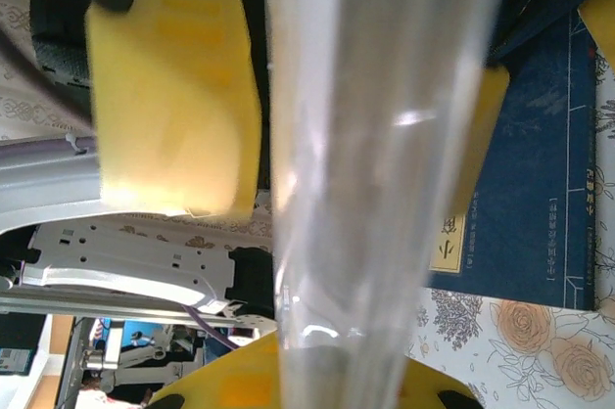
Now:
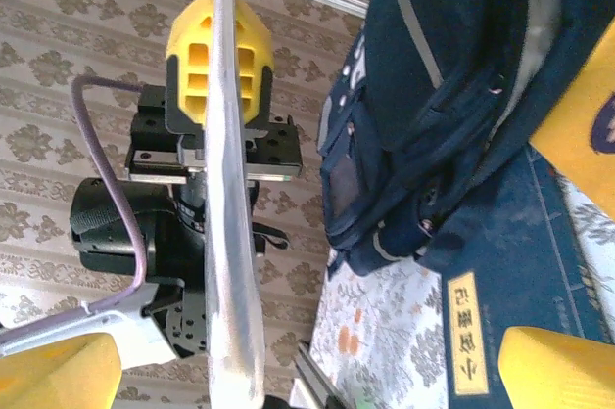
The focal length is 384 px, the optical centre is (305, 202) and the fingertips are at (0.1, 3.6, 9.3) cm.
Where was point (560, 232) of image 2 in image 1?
[578, 127]
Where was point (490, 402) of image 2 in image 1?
[459, 281]
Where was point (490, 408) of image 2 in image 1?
[458, 286]
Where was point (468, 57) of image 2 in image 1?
out of view
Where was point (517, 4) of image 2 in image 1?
out of view
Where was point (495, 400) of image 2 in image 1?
[464, 280]
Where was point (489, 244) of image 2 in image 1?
[496, 128]
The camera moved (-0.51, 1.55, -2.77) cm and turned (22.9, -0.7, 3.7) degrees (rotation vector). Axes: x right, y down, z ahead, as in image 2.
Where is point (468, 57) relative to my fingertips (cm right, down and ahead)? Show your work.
In image 1: out of view, so can't triangulate
Estimated depth ≈ 27.6 cm
Right of the camera ≈ 11.9 cm
Down from the camera ≈ -10.6 cm
From the fingertips = (right, down, depth) - fingertips = (11.9, -10.6, 27.6) - (0.1, 3.6, 9.3) = (11.8, -14.2, 18.3) cm
Between the fingers? no
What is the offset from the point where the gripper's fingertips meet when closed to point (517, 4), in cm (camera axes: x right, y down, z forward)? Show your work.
In image 1: out of view, so can't triangulate
Estimated depth ≈ 24.6 cm
Right of the camera ≈ 13.8 cm
Down from the camera ≈ -12.9 cm
From the fingertips = (right, down, depth) - fingertips = (13.8, -12.9, 24.6) - (0.1, 3.6, 9.3) = (13.7, -16.5, 15.3) cm
Between the fingers? no
